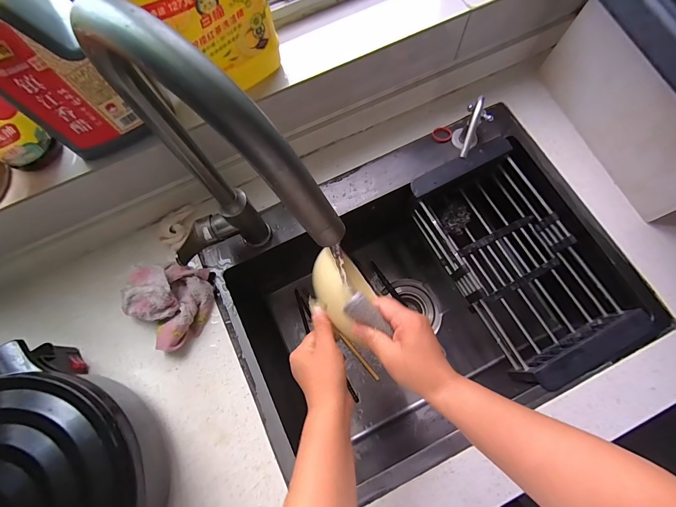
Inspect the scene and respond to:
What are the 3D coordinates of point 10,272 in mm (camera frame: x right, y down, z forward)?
(-517, 30, 539)

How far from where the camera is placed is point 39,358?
0.43 metres

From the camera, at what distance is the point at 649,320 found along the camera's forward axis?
0.51 m

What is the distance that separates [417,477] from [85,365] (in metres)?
0.51

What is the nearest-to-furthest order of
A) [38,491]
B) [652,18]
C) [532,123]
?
[38,491]
[652,18]
[532,123]

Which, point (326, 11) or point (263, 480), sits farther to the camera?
point (326, 11)

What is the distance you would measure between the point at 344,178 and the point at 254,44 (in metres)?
0.24

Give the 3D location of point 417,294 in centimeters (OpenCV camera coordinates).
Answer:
(17.2, 8.8, 73.7)

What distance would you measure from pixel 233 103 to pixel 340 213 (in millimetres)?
420

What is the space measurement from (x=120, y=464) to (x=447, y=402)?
35.3 centimetres

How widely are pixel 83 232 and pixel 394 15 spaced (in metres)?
0.60

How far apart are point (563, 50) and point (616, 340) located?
48.3 centimetres

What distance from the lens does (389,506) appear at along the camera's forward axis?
1.480 ft

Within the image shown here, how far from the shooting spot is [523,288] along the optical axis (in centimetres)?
61.0

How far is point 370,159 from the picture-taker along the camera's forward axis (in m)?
0.60

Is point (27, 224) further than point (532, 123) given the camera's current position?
No

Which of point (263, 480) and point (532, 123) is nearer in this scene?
point (263, 480)

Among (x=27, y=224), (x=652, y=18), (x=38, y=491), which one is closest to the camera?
(x=38, y=491)

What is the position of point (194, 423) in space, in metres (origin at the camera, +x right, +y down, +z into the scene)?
(-0.205, 0.242, 0.486)

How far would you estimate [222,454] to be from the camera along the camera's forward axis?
471 mm

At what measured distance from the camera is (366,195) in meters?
0.58

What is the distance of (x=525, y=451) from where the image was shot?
0.30 metres

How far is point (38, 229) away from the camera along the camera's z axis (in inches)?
20.00
